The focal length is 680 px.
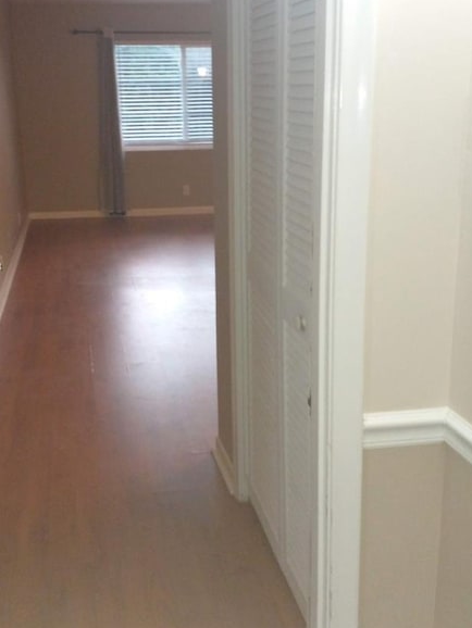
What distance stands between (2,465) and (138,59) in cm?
581

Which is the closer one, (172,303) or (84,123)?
(172,303)

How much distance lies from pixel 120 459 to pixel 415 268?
1.87m

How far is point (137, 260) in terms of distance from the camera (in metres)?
5.98

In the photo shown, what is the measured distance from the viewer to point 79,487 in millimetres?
2581

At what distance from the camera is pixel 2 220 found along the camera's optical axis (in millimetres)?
5046

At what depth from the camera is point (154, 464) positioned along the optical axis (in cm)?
274

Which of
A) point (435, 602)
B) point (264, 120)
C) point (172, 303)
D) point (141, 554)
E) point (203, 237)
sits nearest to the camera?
point (435, 602)

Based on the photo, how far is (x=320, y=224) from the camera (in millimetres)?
1159

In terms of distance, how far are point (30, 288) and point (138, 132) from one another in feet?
10.7

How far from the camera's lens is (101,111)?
7366 mm

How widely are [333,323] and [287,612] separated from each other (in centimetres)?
115

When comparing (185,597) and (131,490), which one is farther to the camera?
(131,490)

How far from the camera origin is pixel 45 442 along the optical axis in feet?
9.50

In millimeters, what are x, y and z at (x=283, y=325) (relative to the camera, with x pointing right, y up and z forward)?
(128, -30, 1873)

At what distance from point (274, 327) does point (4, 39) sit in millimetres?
5572

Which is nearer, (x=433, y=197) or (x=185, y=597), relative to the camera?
(x=433, y=197)

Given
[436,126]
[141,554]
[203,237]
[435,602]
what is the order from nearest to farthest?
1. [436,126]
2. [435,602]
3. [141,554]
4. [203,237]

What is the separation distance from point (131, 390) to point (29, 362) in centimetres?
73

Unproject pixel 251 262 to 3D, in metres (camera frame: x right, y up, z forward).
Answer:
(0.05, 0.17, 2.17)

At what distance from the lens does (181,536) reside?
232cm

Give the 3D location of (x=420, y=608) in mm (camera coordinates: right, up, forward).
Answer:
(360, -577, 1400)

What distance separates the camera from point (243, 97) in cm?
204
